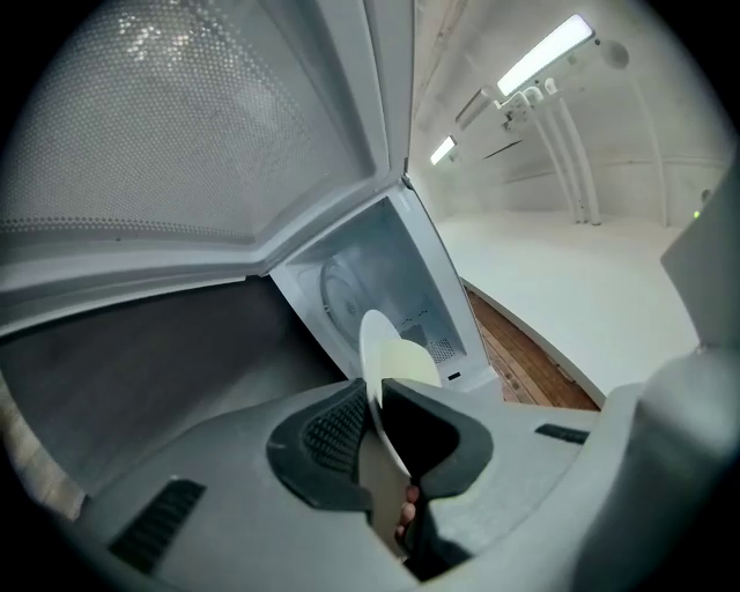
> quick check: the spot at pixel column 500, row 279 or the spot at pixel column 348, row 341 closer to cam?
The closer one is the spot at pixel column 348, row 341.
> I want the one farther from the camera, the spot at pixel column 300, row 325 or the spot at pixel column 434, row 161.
The spot at pixel column 434, row 161, by depth.
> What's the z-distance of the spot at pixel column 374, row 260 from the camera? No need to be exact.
Approximately 51 cm.
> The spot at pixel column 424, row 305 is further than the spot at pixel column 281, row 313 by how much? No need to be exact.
The spot at pixel column 424, row 305 sits 26 cm further back.
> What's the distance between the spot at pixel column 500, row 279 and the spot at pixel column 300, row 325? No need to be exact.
I get 147 cm.
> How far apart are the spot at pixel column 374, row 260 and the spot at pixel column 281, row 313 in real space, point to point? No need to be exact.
About 32 cm apart.
